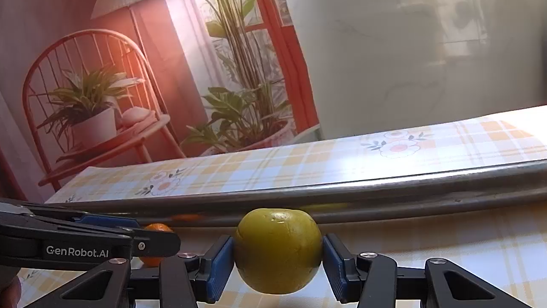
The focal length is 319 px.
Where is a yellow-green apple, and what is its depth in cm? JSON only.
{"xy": [278, 251], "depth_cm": 12.6}
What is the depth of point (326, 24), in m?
1.136
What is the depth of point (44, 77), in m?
0.692
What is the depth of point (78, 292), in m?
0.069
